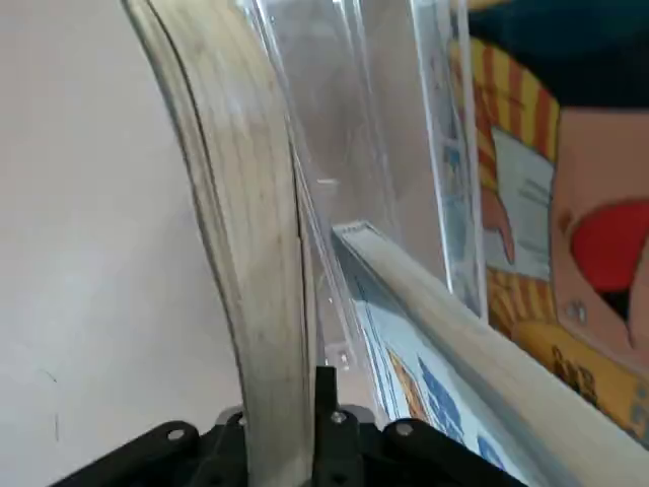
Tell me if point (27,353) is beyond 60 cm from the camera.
No.

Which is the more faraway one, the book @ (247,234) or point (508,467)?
point (508,467)

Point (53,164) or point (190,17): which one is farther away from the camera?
point (53,164)

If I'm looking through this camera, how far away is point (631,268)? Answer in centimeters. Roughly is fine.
8

